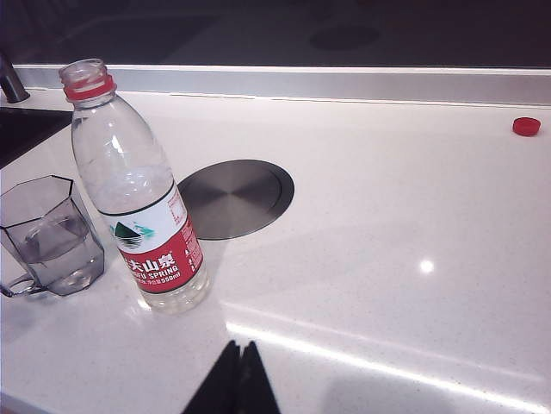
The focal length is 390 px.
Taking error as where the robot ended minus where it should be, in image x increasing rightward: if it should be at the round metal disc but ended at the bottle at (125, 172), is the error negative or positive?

negative

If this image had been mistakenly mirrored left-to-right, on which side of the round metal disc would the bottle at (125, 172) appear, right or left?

right

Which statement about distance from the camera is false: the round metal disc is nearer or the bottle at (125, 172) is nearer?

the round metal disc is nearer

